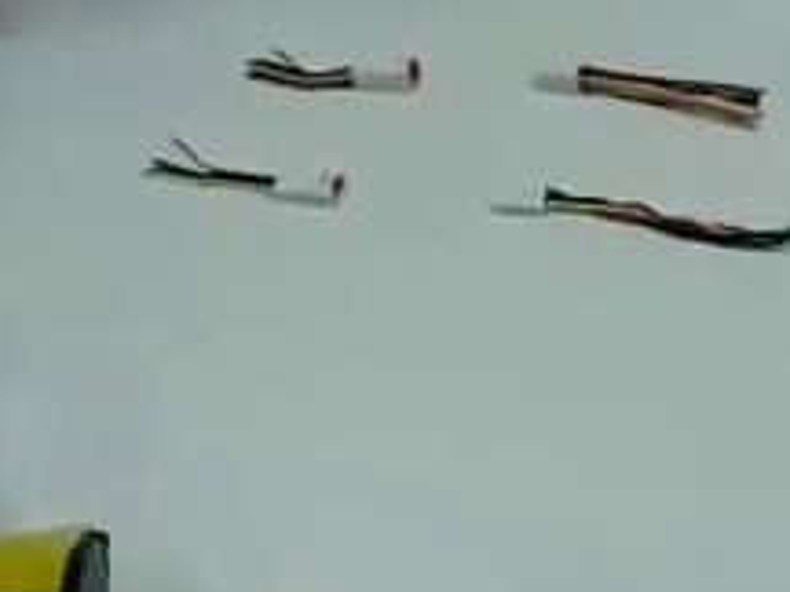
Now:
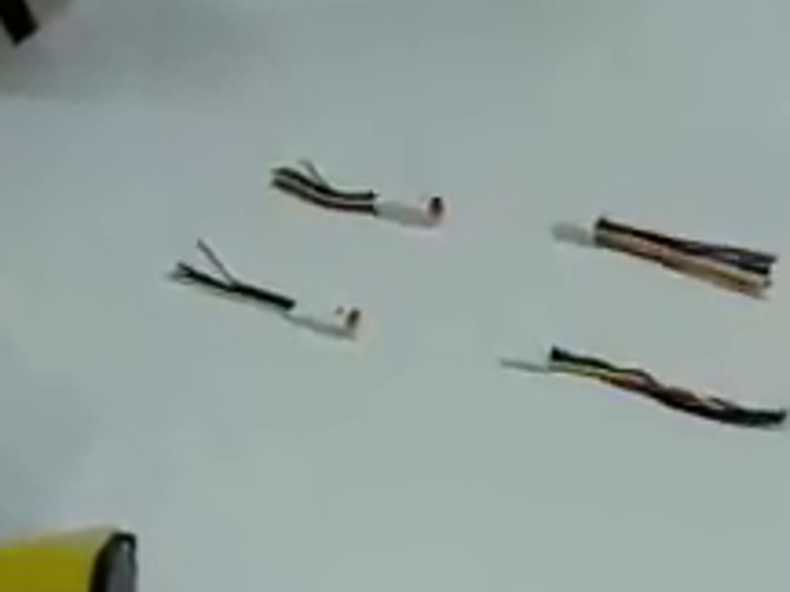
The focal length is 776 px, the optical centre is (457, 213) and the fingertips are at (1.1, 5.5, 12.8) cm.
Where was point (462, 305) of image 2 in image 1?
[448, 159]
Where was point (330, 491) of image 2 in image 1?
[325, 357]
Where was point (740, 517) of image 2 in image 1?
[755, 340]
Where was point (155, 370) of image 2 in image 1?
[136, 270]
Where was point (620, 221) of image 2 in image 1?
[602, 67]
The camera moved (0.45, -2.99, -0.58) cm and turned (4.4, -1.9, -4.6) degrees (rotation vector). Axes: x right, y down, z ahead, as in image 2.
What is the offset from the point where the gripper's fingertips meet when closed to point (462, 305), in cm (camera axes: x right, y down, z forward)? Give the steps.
Same point in image 1: (448, 159)
Lens distortion: small
With the camera's turn undone = (448, 159) rotated by (-4.4, 1.9, 4.6) degrees = (476, 219)
Disparity in y = 219 − 305 = -86 px
Pixels from centre = 219 − 213 = 6 px
Depth = (focal length × move down − pixels from centre × move ahead) ÷ disparity = (776 × (-2.99) − 6 × (-0.58)) ÷ (-86) = (-2320.24 − (-3.48)) ÷ (-86) = -2316.76 ÷ (-86) = 26.9 cm
Right of the camera = (x − centre x) × depth ÷ focal length = (462 − 457) × 26.9 ÷ 776 = 0.2 cm
Down from the camera = (y − centre y) × depth ÷ focal length = (305 − 213) × 26.9 ÷ 776 = 3.2 cm
Offset = (right, down, depth) − fingertips = (0.2, 3.2, 26.9) − (1.1, 5.5, 12.8) = (-0.9, -2.3, 14.1) cm
Between the fingers? no
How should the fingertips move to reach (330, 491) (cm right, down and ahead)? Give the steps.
Same point in image 1: (325, 357)
Lens distortion: too large to triangulate
Depth by eye ≈ 22.9 cm
Right of the camera ≈ -3.9 cm
Down from the camera ≈ 8.7 cm
Offset = (right, down, depth) − fingertips = (-3.9, 8.7, 22.9) − (1.1, 5.5, 12.8) = (-5.0, 3.2, 10.1) cm
Between the fingers? no
